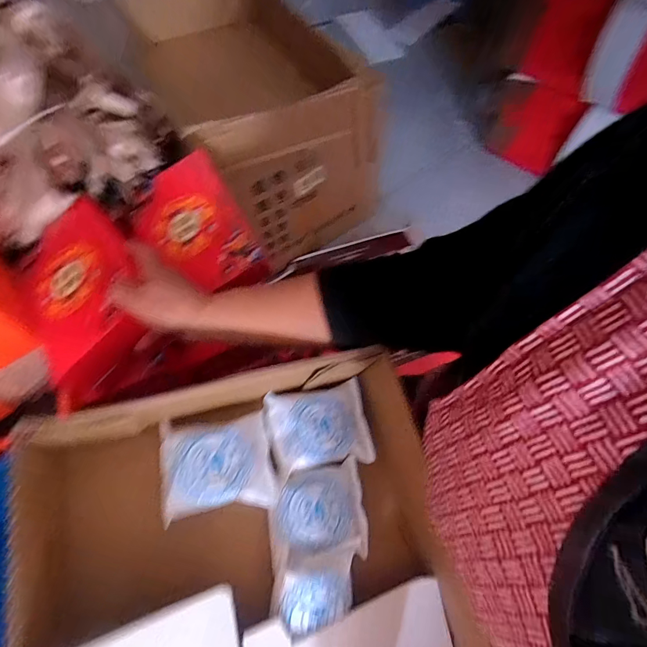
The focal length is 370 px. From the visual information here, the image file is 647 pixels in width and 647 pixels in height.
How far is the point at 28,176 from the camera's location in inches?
17.02

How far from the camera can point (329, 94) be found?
591 millimetres

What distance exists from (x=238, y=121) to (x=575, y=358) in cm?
55.5

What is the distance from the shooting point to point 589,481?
0.499 ft

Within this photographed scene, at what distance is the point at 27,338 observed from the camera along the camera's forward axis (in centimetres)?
39.5

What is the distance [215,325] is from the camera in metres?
0.350

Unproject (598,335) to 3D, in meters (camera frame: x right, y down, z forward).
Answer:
(0.106, 0.005, 0.145)

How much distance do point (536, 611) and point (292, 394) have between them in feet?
0.834

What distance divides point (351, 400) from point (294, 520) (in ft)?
0.419

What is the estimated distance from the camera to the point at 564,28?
2.924 feet

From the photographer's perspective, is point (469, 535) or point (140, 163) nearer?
point (469, 535)

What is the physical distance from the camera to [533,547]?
168 millimetres

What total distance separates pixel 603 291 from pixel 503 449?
0.276ft

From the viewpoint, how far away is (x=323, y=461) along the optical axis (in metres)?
0.357

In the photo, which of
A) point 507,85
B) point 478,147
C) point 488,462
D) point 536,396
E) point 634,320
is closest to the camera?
point 634,320

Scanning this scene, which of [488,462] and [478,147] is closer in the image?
[488,462]

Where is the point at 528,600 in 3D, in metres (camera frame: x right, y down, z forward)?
(0.092, 0.124, 0.168)

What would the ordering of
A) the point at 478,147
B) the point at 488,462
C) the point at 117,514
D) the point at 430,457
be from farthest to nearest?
the point at 478,147 > the point at 117,514 > the point at 430,457 > the point at 488,462

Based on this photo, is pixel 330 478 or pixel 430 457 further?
pixel 330 478

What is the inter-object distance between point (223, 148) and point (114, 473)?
0.465 meters

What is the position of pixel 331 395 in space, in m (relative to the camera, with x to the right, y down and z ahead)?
(0.008, 0.075, 0.390)

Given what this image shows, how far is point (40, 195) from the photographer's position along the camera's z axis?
1.429ft

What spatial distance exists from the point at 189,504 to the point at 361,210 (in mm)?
849
